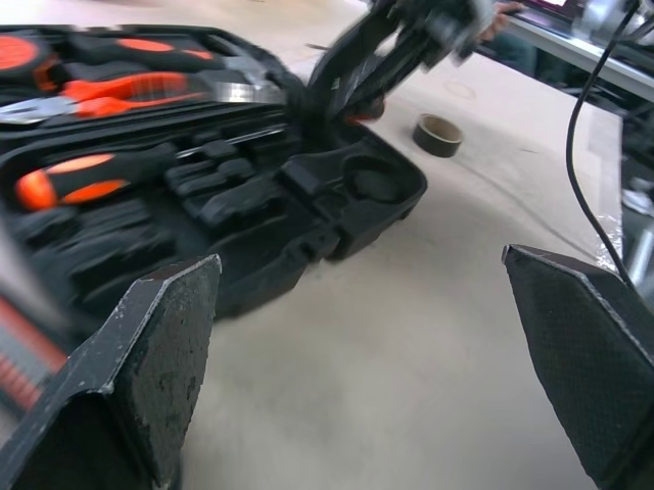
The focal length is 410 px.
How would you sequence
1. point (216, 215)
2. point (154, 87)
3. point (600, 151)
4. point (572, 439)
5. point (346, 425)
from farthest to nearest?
point (600, 151)
point (154, 87)
point (216, 215)
point (346, 425)
point (572, 439)

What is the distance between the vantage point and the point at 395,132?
0.38 m

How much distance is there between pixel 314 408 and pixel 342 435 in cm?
1.6

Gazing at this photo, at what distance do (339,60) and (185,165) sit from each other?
0.408 feet

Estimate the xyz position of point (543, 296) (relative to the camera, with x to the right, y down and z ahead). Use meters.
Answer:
(0.045, 0.011, 0.084)

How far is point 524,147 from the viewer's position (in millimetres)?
436

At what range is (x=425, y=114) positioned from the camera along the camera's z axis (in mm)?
397

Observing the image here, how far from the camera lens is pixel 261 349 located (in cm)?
18.4

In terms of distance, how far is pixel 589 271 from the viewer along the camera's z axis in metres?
0.07

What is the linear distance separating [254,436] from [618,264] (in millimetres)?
312

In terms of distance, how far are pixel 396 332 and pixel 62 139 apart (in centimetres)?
20.7

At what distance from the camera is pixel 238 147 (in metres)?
0.27

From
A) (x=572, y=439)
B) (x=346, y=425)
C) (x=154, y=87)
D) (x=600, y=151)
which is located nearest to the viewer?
(x=572, y=439)

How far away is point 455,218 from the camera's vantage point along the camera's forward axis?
30.6 cm

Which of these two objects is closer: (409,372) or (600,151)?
(409,372)

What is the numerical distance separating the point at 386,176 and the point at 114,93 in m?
0.19

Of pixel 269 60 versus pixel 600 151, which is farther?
pixel 600 151

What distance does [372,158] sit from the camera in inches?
11.69

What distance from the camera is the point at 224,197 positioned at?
0.23m

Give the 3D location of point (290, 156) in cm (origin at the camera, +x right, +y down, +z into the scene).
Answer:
(-2.5, -6.2, 27.9)

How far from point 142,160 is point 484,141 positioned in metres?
0.34

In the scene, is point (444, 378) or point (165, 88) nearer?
point (444, 378)

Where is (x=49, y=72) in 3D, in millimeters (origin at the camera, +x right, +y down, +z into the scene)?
(-182, -113, 261)
